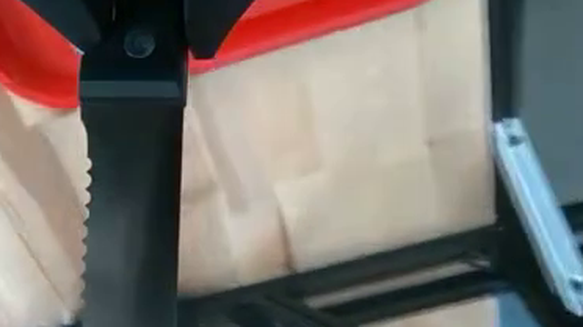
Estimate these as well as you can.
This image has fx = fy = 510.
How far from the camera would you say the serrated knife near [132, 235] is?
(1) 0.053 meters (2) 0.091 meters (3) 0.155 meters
(2)
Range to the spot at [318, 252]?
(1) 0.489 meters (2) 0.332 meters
(1)
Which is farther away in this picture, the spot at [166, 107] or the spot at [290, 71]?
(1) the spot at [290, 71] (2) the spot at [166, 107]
(1)
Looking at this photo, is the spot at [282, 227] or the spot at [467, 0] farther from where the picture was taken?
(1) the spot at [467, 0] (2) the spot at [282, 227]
(2)
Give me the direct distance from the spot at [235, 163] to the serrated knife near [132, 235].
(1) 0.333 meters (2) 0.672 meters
(1)
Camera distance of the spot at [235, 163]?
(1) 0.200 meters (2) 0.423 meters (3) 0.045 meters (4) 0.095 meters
(2)
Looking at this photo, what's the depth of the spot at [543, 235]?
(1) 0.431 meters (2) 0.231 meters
(1)
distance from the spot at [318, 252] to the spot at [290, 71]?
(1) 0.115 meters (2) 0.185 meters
(2)
